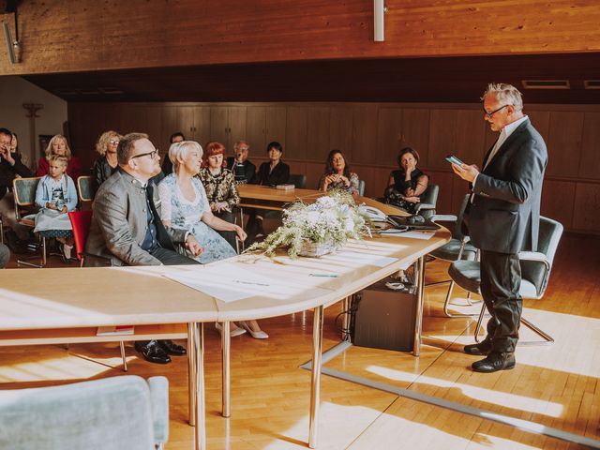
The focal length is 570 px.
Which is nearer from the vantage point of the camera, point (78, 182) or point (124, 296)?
point (124, 296)

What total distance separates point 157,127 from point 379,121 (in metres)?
5.95

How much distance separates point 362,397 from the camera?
3.49m

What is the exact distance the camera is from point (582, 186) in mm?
9422

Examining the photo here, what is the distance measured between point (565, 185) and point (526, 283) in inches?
246

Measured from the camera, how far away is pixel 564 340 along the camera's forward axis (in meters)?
4.58

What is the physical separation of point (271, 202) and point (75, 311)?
4.45 meters

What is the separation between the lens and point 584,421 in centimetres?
329

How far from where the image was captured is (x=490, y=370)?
3.95 metres

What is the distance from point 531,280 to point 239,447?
249cm

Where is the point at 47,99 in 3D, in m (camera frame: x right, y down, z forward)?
(-6.92, -3.43, 15.58)

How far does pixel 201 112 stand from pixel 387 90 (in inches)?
198

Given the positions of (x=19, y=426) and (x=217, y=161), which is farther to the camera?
(x=217, y=161)

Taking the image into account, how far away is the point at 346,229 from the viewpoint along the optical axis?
3.57 m

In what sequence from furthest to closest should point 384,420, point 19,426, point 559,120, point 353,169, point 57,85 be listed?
point 57,85
point 353,169
point 559,120
point 384,420
point 19,426

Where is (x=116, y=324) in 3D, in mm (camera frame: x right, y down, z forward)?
(-747, 407, 2318)

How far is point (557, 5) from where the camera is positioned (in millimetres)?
5777

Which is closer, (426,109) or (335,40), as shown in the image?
(335,40)

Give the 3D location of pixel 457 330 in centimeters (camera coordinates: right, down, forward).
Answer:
(133, 89, 480)

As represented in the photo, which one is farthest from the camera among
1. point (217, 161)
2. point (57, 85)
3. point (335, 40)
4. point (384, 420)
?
point (57, 85)

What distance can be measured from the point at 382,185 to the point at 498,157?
24.6ft

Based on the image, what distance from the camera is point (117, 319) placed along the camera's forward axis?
90.7 inches

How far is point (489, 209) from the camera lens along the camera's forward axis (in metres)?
3.73
